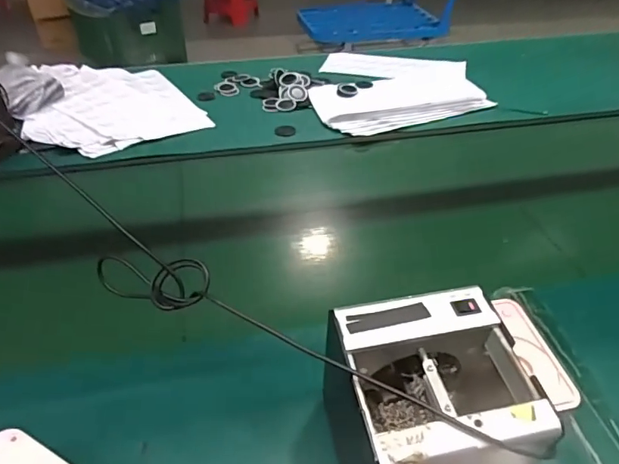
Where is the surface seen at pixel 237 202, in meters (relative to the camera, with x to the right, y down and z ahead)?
(-0.120, -0.049, 0.803)

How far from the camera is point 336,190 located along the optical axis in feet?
2.856

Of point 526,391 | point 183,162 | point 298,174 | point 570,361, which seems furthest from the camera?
point 298,174

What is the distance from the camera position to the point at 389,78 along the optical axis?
1.035 m

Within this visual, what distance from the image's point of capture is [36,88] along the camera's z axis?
0.897 metres

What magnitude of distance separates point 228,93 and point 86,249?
0.422m

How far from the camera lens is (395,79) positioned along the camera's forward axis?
102.6 centimetres

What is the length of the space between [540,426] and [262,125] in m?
0.716

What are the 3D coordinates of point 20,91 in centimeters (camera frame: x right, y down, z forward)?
(-54.5, -26.4, 90.1)

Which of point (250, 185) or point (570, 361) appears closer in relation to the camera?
point (570, 361)

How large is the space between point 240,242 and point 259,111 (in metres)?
0.338

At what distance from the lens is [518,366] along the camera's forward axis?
0.340 metres

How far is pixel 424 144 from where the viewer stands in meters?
0.883

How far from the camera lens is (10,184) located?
73.0cm

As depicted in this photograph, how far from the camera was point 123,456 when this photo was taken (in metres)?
0.428

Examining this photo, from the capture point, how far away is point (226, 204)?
79.0cm

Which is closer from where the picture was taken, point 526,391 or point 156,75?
point 526,391

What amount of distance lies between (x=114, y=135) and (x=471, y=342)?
27.57 inches

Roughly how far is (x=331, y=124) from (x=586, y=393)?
58.9 cm

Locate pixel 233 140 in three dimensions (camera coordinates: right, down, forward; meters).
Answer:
(-0.138, -0.166, 0.866)

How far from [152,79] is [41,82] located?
0.754 ft

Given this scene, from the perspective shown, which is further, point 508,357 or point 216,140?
point 216,140

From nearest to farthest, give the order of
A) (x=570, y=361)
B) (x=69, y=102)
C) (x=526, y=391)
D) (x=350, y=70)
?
(x=526, y=391) → (x=570, y=361) → (x=69, y=102) → (x=350, y=70)
